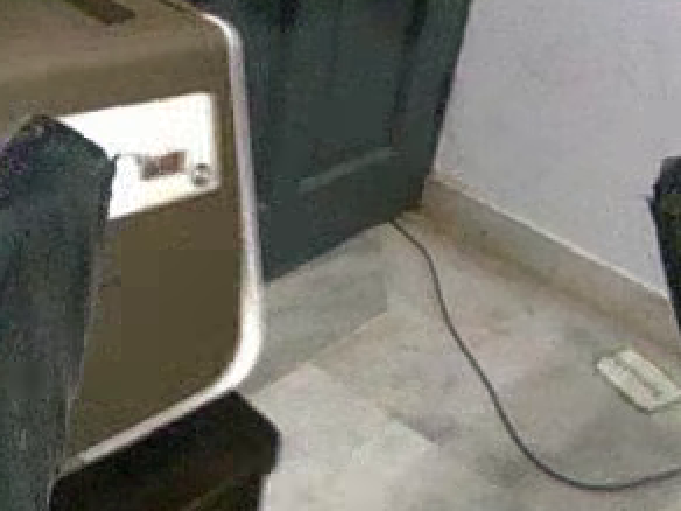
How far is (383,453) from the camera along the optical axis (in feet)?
3.98

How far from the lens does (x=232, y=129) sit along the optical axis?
0.47 metres

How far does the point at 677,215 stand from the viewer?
9.9 cm

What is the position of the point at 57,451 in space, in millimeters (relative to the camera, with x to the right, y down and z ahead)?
(-26, 17, 88)

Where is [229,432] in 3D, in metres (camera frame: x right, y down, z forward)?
(-0.070, 0.109, 0.610)

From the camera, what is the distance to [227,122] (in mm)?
470

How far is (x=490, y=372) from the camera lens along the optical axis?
4.473ft

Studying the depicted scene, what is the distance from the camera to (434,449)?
1229 mm

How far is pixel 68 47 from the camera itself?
0.41 metres

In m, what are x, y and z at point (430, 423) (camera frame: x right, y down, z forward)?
(0.114, 0.211, 1.266)

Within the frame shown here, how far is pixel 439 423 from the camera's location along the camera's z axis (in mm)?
1268

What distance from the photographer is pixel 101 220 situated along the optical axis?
100 mm
